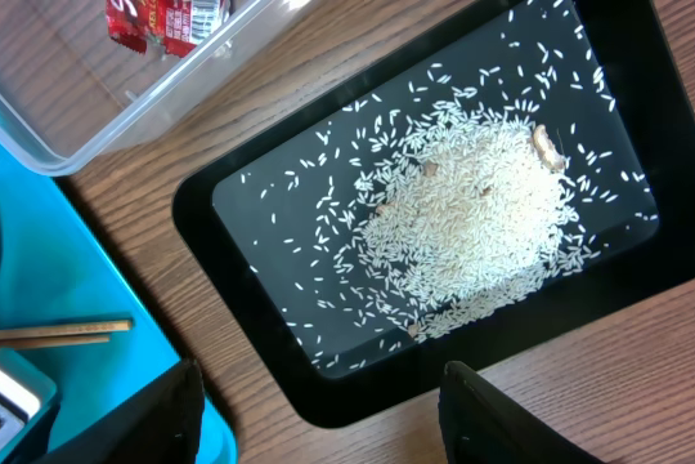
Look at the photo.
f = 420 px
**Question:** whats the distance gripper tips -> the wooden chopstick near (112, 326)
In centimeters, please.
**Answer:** approximately 26.8 centimeters

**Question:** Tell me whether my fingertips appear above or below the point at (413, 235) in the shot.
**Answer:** below

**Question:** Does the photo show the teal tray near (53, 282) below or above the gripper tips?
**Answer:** above

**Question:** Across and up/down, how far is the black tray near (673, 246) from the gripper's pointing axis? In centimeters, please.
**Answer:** right: 21.9 centimeters, down: 4.5 centimeters

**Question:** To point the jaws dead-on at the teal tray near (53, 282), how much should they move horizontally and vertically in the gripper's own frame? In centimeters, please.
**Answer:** left: 20.1 centimeters, down: 9.4 centimeters

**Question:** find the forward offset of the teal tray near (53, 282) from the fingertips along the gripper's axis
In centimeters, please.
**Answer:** approximately 19.4 centimeters

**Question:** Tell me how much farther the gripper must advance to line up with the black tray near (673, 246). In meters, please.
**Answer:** approximately 0.159 meters

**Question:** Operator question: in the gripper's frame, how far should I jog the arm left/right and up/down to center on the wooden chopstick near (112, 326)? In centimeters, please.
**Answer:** left: 15.6 centimeters, down: 12.3 centimeters

